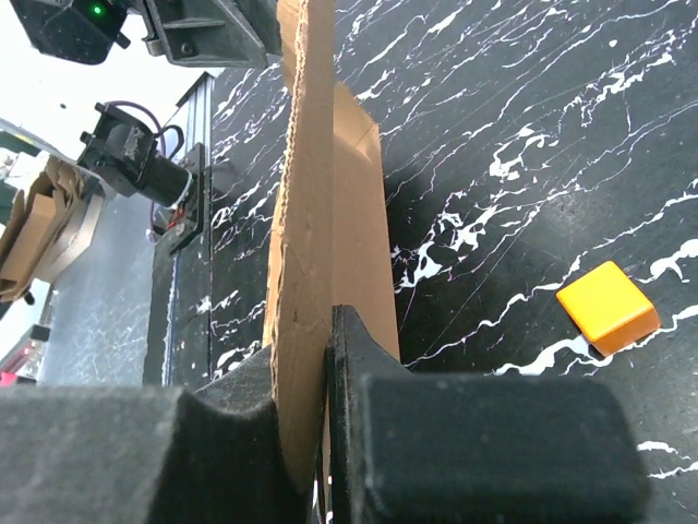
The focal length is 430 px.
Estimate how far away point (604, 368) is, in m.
0.20
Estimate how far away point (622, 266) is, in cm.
21.7
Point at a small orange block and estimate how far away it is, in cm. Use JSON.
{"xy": [612, 311], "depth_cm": 18.6}
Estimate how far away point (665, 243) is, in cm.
20.8
